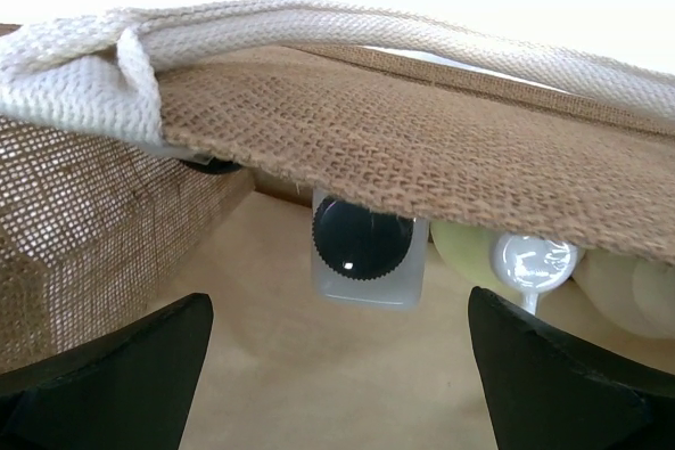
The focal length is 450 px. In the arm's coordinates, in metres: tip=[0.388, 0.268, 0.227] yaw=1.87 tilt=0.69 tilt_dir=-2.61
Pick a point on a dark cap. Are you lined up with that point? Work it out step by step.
Dark cap: pixel (364, 248)
Where the gripper would land if lowered vertically: (354, 279)
Offset right in the picture ~ 0.007 m
Offset up in the picture ~ 0.015 m
Picture right, in the arm's axes = (cos(yaw), sin(yaw)) = (cos(1.87), sin(1.87)) = (-0.295, 0.956)
Picture up, in the arm's axes = (-sin(yaw), cos(yaw)) = (-0.956, -0.295)
Move = offset right * picture right + offset up * picture up = 0.007 * (-0.295, 0.956) + 0.015 * (-0.956, -0.295) = (-0.016, 0.002) m
Goal = tip + move = (0.388, 0.268) + (-0.016, 0.002) = (0.372, 0.270) m
Distance to move = sqrt((-0.016)**2 + 0.002**2) = 0.016 m
Lined up (within 0.02 m)? 0.016 < 0.02, so yes
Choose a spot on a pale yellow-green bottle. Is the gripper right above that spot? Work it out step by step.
Pale yellow-green bottle: pixel (466, 253)
Where the gripper would land if lowered vertically: (354, 279)
Offset right in the picture ~ 0.044 m
Offset up in the picture ~ 0.001 m
Picture right, in the arm's axes = (cos(yaw), sin(yaw)) = (cos(1.87), sin(1.87)) = (-0.295, 0.956)
Picture up, in the arm's axes = (-sin(yaw), cos(yaw)) = (-0.956, -0.295)
Move = offset right * picture right + offset up * picture up = 0.044 * (-0.295, 0.956) + 0.001 * (-0.956, -0.295) = (-0.014, 0.042) m
Goal = tip + move = (0.388, 0.268) + (-0.014, 0.042) = (0.374, 0.310) m
Distance to move = sqrt((-0.014)**2 + 0.042**2) = 0.044 m
Lined up (within 0.02 m)? 0.044 >= 0.02, so no
